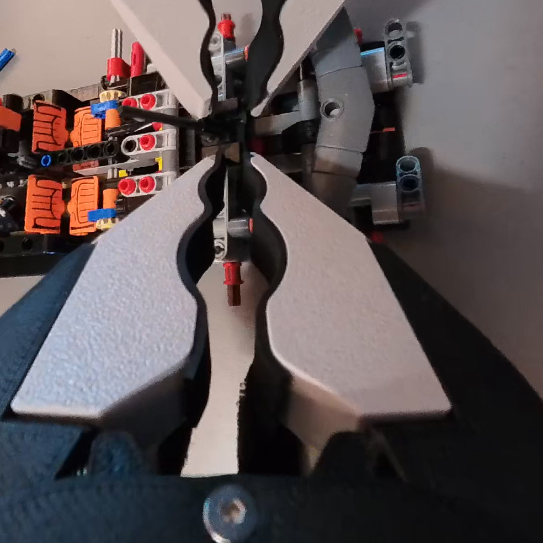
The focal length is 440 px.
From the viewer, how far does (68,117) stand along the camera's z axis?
0.612ft

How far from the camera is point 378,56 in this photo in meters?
0.15

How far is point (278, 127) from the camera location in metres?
0.16

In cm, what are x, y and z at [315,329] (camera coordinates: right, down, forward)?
(0.7, 0.9, 7.9)

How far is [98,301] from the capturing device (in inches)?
3.16

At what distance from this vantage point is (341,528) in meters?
0.05

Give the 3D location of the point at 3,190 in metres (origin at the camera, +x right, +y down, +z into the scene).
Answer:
(-0.114, -0.036, 0.177)

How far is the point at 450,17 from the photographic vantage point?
15.9cm

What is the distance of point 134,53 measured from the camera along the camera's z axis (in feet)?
0.55

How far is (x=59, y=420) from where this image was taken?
0.06 metres

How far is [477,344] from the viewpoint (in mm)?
79
